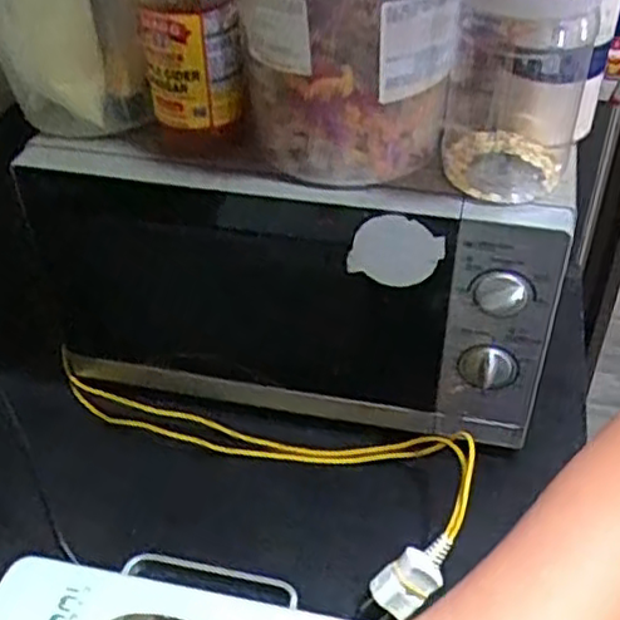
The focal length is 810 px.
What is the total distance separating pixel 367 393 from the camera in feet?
2.33

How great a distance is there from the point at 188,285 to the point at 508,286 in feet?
0.87

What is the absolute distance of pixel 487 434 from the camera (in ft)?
2.31

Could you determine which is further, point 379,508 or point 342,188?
point 379,508

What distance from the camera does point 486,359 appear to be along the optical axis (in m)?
0.65

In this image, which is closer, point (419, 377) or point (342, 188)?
point (342, 188)

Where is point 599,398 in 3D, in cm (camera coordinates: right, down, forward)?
(65.2, 20.0, 180.2)

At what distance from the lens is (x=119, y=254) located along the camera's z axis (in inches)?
26.84

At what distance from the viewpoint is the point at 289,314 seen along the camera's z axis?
2.225 ft

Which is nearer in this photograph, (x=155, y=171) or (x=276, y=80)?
(x=276, y=80)

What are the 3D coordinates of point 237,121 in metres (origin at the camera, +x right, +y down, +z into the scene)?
(-0.055, -0.143, 0.625)

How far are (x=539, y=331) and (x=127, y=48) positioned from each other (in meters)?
0.39

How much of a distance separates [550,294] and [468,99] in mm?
157

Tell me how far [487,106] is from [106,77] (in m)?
0.30

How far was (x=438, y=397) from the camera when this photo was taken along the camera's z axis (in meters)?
0.69

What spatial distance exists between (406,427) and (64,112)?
0.39 meters

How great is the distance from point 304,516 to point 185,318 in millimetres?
199

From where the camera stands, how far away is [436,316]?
63.7 centimetres

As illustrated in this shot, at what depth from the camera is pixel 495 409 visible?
683mm

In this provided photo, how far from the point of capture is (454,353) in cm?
65.7

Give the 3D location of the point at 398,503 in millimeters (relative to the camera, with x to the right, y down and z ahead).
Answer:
(76, 166, 688)
